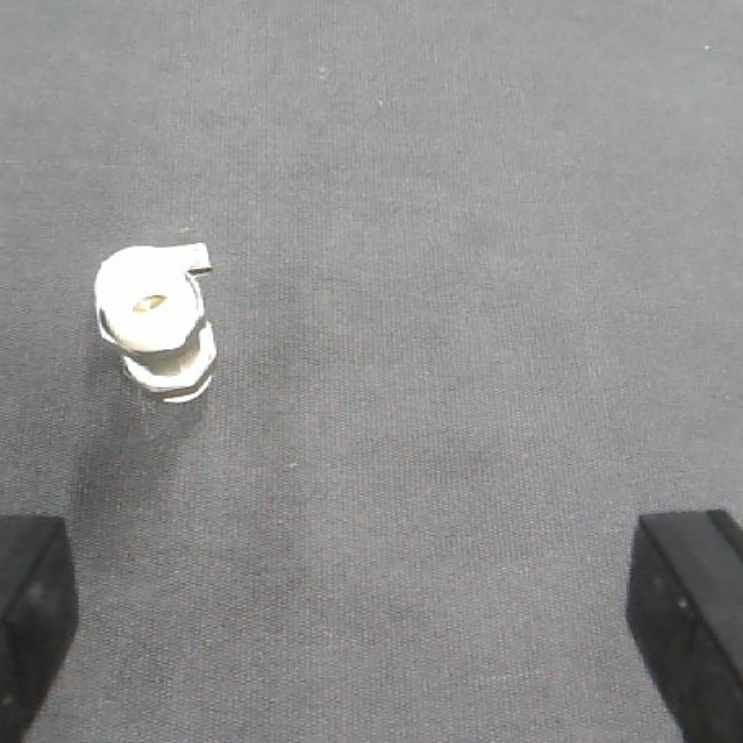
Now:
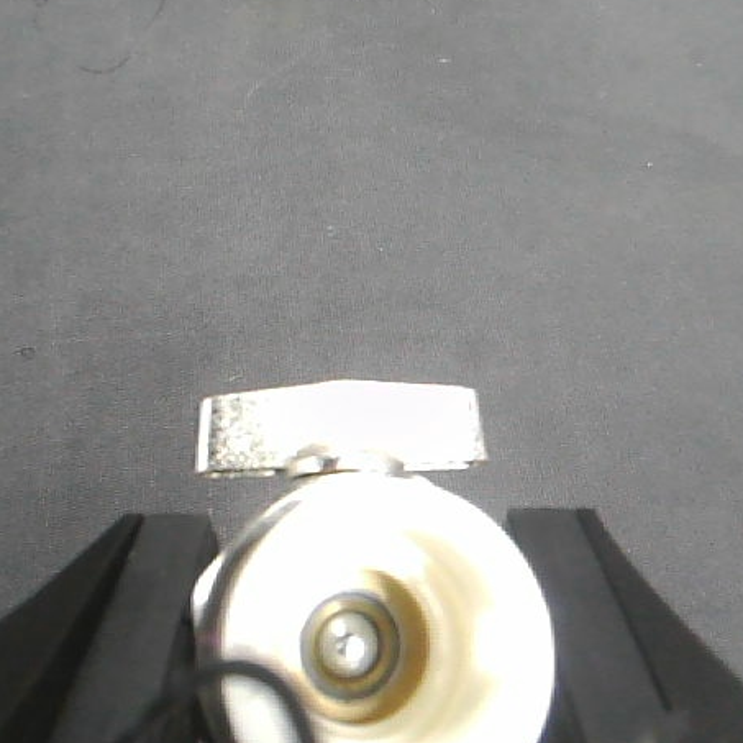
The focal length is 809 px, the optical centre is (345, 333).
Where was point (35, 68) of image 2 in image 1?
out of view
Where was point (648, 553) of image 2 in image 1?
[653, 486]
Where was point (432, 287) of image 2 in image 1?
[436, 155]
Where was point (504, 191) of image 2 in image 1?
[534, 54]
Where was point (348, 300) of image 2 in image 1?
[335, 157]
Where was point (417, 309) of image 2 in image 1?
[415, 177]
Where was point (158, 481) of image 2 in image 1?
[79, 338]
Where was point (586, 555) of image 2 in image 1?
on the gripper
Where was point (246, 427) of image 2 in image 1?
moved
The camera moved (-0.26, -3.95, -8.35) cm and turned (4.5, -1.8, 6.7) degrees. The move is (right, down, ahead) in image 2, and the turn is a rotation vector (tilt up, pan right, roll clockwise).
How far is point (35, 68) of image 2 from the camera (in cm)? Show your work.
Match in image 1: out of view, so can't triangulate
Estimated depth ≈ 63.3 cm
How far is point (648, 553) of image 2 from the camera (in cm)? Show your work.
Match in image 1: (653, 486)
Lens distortion: small
With the camera's turn undone = (653, 486) rotated by (-4.5, 1.8, -6.7) degrees = (708, 515)
Shift in x = 708 − 648 = 60 px
Pixels from centre = 708 − 345 = 363 px
Depth = (focal length × move right − pixels from centre × move ahead) / shift = (809 × (-0.26) − 363 × (-8.35)) / 60 = (-210.34 − (-3031.05)) / 60 = 2820.71 / 60 = 47.0 cm
